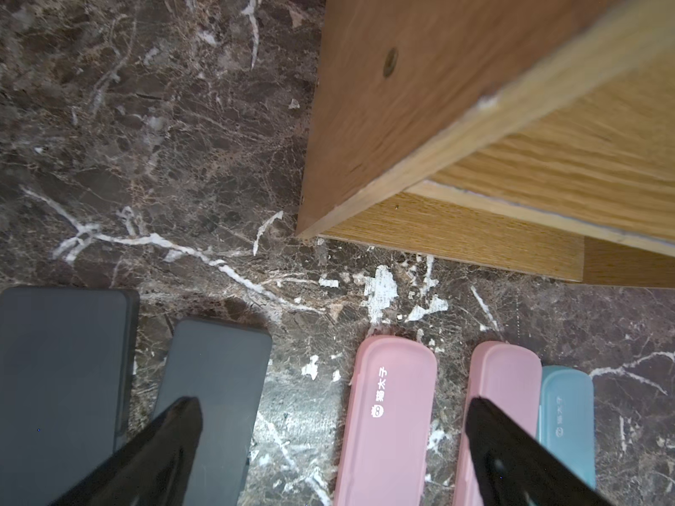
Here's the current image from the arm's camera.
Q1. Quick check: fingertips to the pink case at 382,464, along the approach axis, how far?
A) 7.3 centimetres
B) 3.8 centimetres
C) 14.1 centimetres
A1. A)

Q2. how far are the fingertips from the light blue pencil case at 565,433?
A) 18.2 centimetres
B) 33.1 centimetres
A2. B)

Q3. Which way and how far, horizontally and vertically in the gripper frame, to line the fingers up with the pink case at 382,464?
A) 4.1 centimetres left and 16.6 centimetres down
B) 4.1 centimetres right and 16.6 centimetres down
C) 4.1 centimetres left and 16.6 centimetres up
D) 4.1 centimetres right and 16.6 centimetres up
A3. B)

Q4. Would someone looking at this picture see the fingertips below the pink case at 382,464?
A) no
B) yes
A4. A)

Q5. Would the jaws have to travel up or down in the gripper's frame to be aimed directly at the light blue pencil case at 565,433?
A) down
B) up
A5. A)

